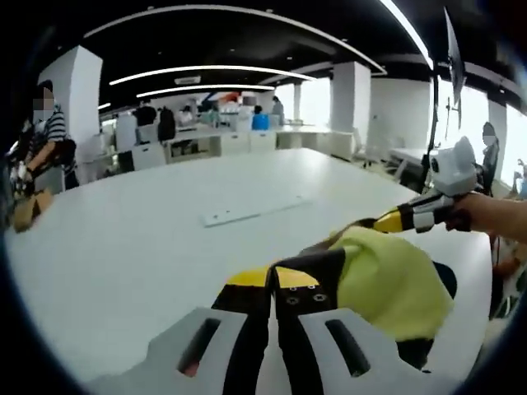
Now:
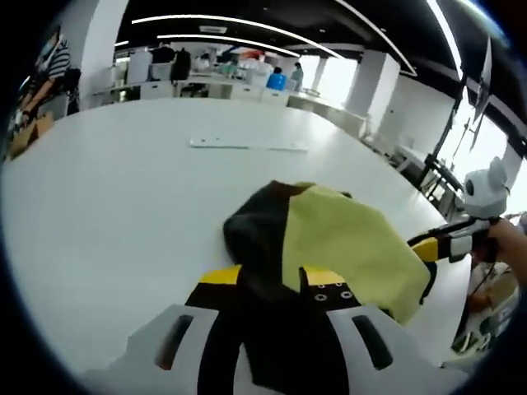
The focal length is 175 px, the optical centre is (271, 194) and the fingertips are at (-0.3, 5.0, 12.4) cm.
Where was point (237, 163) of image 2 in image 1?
[253, 235]
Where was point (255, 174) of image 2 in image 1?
[272, 242]
